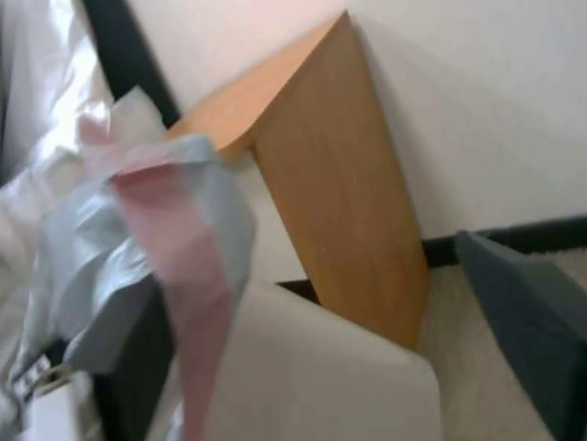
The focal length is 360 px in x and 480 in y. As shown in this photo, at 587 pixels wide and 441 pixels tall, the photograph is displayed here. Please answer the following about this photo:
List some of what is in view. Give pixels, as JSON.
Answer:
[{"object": "small cream-white plastic trash can", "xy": [313, 396]}]

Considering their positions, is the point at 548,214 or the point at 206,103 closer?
the point at 548,214

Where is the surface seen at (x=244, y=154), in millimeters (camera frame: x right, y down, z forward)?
(-54, -56, 405)

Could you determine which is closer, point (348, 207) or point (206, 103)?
point (348, 207)

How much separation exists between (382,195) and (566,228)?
0.318 m

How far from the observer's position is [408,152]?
685 mm

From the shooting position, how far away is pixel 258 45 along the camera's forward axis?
0.722m

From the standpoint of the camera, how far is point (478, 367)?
1.937 feet

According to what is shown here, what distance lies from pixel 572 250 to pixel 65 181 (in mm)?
914

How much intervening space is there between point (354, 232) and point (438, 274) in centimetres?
31.1

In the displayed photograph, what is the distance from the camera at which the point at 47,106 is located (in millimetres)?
721

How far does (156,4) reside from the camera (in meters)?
0.783

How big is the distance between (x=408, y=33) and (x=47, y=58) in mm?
693

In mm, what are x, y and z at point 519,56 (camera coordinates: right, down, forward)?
(337, -183, 530)

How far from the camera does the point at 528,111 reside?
1.829ft

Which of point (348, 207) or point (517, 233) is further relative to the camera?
point (517, 233)

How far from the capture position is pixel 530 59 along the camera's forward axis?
1.721 feet

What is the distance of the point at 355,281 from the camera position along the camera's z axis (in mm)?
534
